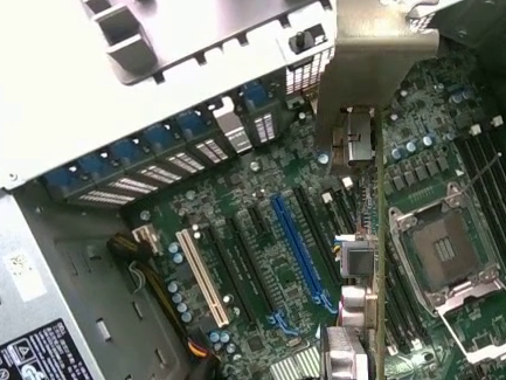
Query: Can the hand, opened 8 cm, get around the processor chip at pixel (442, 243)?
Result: yes
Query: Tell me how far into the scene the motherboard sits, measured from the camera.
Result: 39.1 cm
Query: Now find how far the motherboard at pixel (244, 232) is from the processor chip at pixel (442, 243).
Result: 17.0 cm
